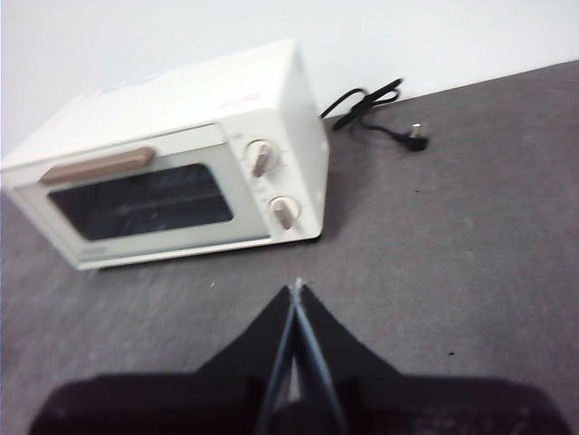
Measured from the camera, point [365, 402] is 5.6 centimetres away.
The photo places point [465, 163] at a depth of 57.0 centimetres.
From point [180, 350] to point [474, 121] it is 53.9 centimetres.
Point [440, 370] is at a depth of 36.0 centimetres.
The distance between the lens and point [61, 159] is 45.5 centimetres.
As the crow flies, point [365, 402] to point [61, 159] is 49.0 centimetres.
